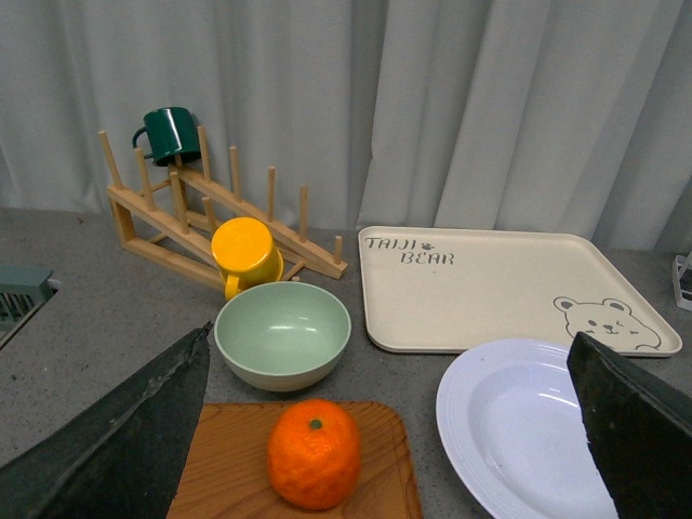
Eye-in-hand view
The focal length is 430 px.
- Estimate, in the real 3D scene, the distance from the spot at pixel (26, 39) to the spot at pixel (287, 476). I need it in m. Number only.
= 0.667
- Would you say the spot at pixel (396, 447) lies more than 0.2 meters from where the camera is? Write 1 for yes and 0 for no.
= 1
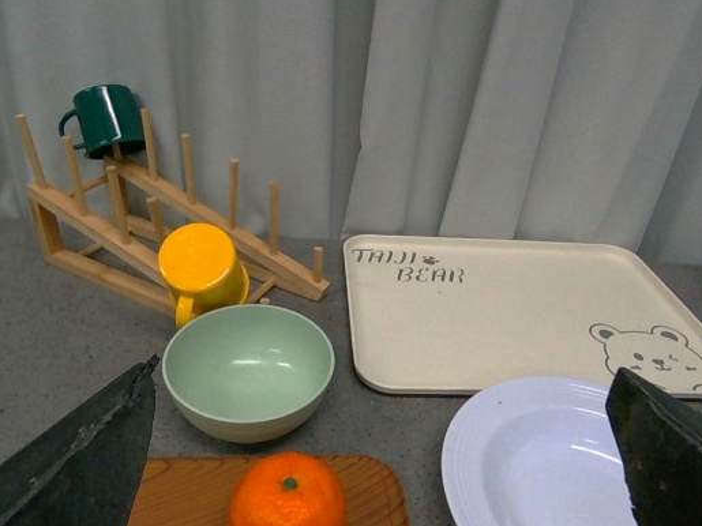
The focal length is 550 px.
- Estimate, in the real 3D scene, the distance from the spot at pixel (308, 444) to the spot at pixel (326, 506). I need it in m. Number only.
= 0.135
- Would you say the spot at pixel (390, 217) lies more than 1 meter from where the camera is? Write 1 for yes and 0 for no.
= 0
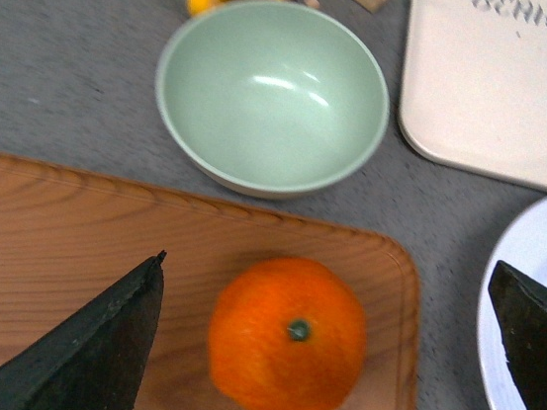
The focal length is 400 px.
- Estimate, in the real 3D scene, the distance from the spot at pixel (456, 239) to the spot at pixel (115, 96). I need it in m. Number only.
= 0.264
- Would you say the spot at pixel (284, 47) lies more than 0.5 meters from where the camera is? Write 1 for yes and 0 for no.
= 0
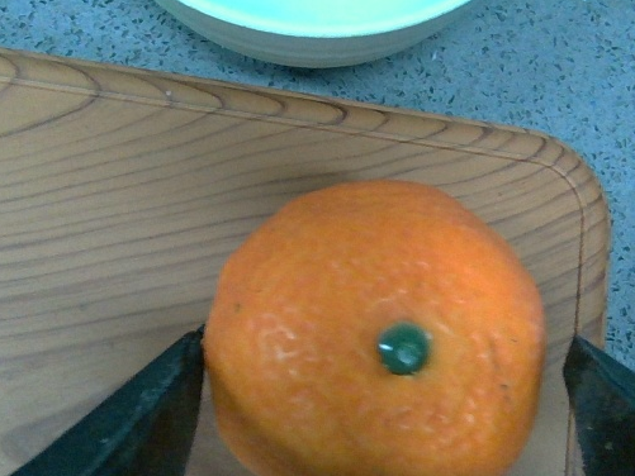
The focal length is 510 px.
- Estimate, in the real 3D scene, the distance from the spot at pixel (309, 60) to the spot at pixel (633, 255). I need it in m. Number only.
= 0.129
- Would you say the spot at pixel (261, 404) lies more than 0.04 meters from where the camera is? Write 1 for yes and 0 for no.
= 1
